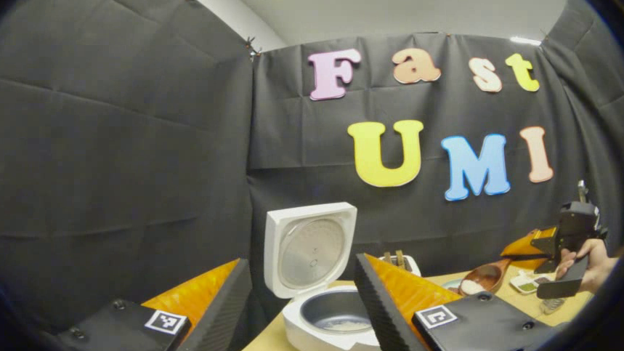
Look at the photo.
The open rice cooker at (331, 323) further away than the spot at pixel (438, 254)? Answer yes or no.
no
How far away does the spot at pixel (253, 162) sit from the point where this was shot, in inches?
Looks like 50.0 in.
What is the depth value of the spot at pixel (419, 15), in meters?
Depth: 2.079 m.
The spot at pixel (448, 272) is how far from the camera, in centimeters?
The spot at pixel (448, 272) sits about 90.6 cm away.
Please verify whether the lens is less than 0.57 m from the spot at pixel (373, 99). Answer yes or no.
no
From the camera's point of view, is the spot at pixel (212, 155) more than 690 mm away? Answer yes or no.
yes
